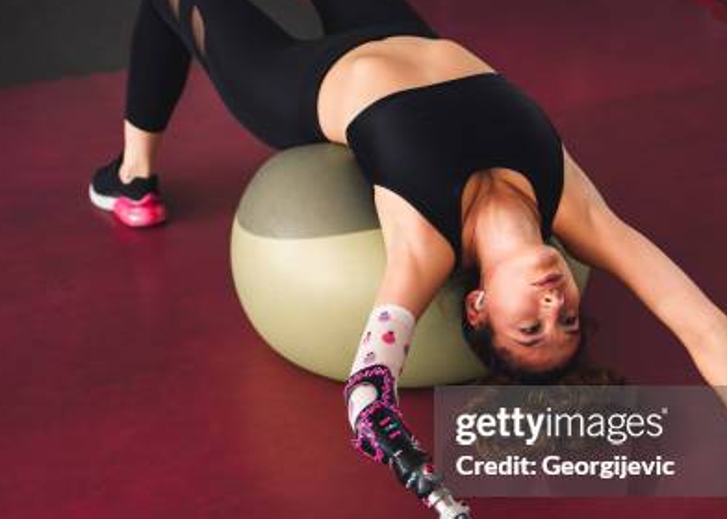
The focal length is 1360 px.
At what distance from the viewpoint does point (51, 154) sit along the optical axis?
332 cm

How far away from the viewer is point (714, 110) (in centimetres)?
348

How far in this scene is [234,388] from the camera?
92.7 inches

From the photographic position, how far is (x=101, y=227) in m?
2.94

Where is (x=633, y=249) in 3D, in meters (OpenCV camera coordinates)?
(0.41, -0.02, 2.09)

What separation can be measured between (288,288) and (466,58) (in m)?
0.51

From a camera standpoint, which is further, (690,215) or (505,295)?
(690,215)

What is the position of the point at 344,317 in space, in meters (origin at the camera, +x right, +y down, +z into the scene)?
(-0.03, 0.09, 2.20)

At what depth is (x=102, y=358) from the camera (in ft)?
8.01

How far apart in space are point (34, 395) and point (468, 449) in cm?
78

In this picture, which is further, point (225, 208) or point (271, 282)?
point (225, 208)

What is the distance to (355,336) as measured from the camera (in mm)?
2218

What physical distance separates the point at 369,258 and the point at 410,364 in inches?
7.5

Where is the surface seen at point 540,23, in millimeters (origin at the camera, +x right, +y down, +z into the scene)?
(543, -725, 4202)

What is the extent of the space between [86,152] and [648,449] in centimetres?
172

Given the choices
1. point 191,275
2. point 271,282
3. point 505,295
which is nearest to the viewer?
point 505,295

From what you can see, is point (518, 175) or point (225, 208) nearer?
point (518, 175)

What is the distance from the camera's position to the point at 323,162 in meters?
2.30

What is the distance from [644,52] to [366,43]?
1.69 meters

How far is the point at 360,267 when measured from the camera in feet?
7.16

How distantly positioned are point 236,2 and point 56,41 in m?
1.61

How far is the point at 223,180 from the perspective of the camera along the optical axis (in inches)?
125

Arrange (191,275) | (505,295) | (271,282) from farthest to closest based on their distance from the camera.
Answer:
(191,275), (271,282), (505,295)
